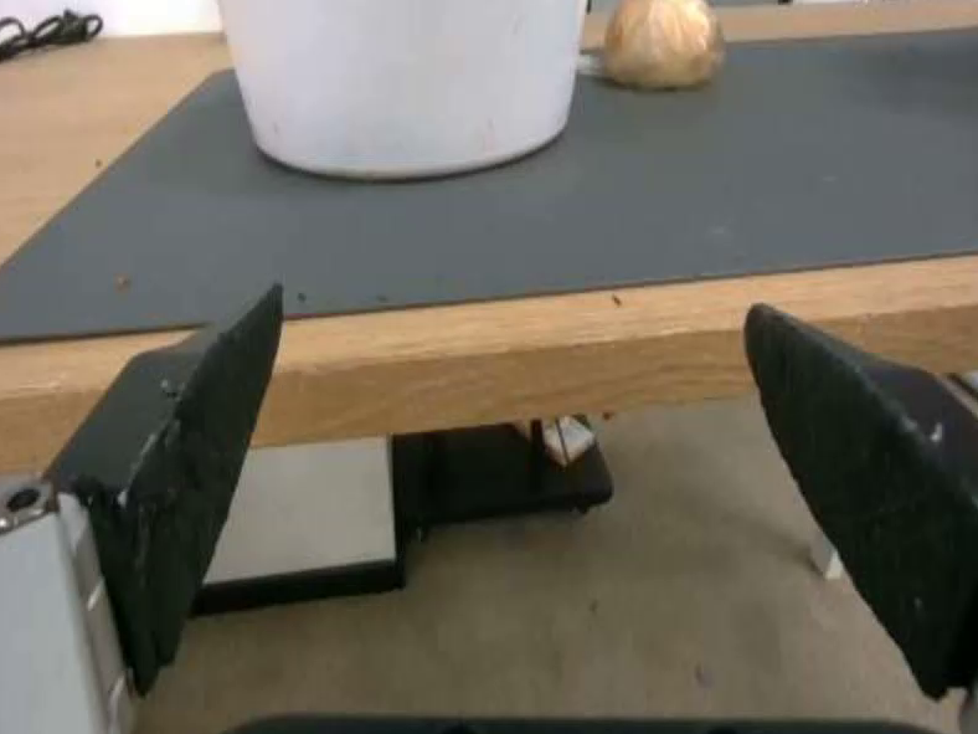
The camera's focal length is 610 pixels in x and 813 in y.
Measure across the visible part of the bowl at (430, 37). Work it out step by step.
True size ≈ 18.4 cm
Edge pixels: (225, 36), (580, 39)
Apparent size = √((580 − 225)² + (39 − 36)²) = 355 px
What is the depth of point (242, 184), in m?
0.31
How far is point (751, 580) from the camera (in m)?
1.13
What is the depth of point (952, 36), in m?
0.57
